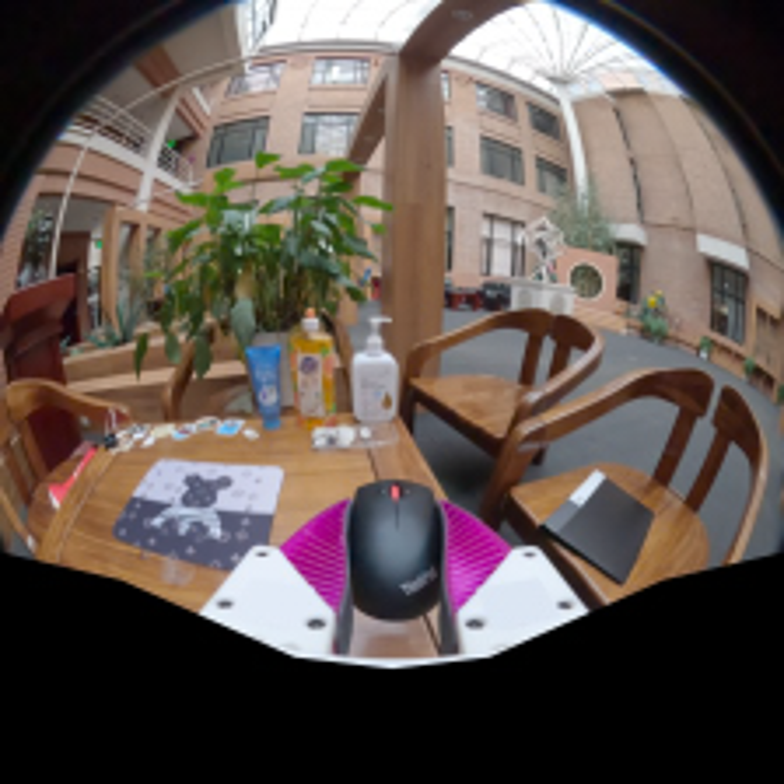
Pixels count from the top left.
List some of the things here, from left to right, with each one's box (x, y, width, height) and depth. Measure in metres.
- gray bear mouse pad: [112, 458, 172, 112]; 0.329 m
- blue tube: [245, 346, 35, 84]; 0.524 m
- yellow liquid bottle: [290, 308, 46, 122]; 0.524 m
- white pump bottle: [354, 315, 45, 109]; 0.567 m
- wooden chair: [399, 308, 207, 147]; 1.037 m
- black notebook: [542, 472, 112, 112]; 0.501 m

